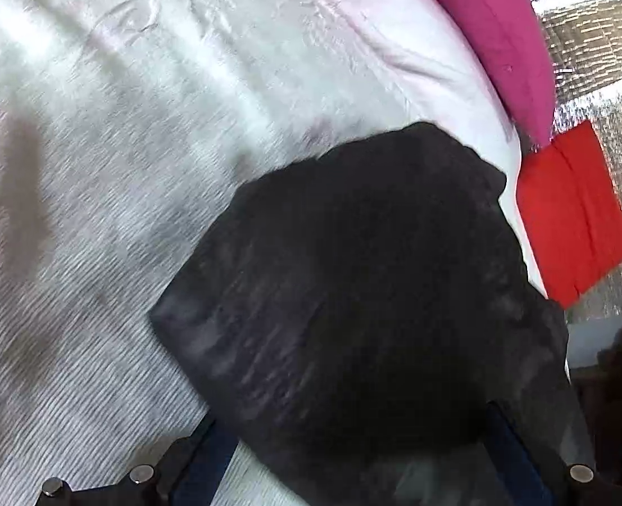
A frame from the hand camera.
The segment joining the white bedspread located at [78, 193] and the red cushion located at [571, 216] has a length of 88 cm.
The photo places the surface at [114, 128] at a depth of 11 cm.
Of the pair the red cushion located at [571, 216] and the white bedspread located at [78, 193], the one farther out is the red cushion.
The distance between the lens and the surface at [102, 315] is 9 cm.
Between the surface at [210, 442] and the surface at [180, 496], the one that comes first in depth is the surface at [180, 496].
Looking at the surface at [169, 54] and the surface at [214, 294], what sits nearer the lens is the surface at [214, 294].
